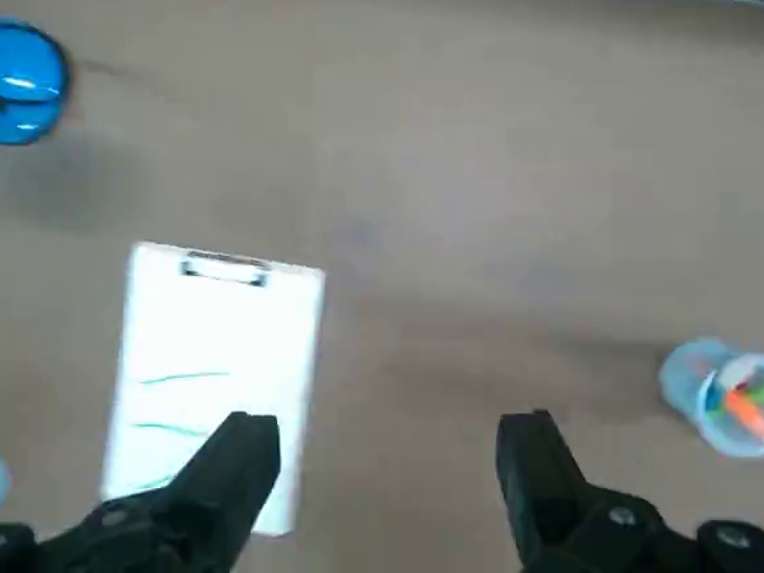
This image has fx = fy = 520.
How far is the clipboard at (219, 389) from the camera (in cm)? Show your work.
Actual span: about 22.5 cm
Edges: (118, 377), (308, 401)
Span in the image = sqrt((308 - 118)^2 + (401 - 377)^2) = 192 px
Distance from the camera = focal length * actual span / span in the image = 520 * 22.5 / 192 = 60.9 cm
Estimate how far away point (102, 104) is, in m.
0.576
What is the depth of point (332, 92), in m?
0.555
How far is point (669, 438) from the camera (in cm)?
54.9
